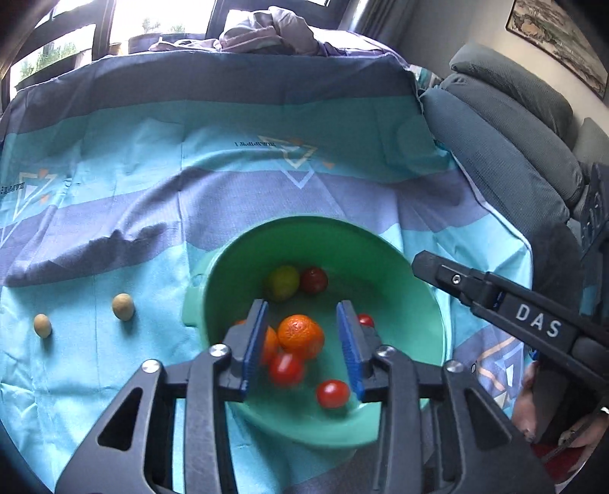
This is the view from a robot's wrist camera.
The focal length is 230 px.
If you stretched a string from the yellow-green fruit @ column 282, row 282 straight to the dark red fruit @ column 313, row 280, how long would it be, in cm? Around 3.3 cm.
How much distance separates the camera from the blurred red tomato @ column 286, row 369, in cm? Around 16.5 cm.
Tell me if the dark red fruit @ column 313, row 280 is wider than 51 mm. No.
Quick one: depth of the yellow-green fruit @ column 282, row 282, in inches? Around 9.1 in.
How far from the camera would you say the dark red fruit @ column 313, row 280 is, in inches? Around 9.6 in.
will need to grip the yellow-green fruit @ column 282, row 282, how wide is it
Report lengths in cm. Around 3.5 cm.
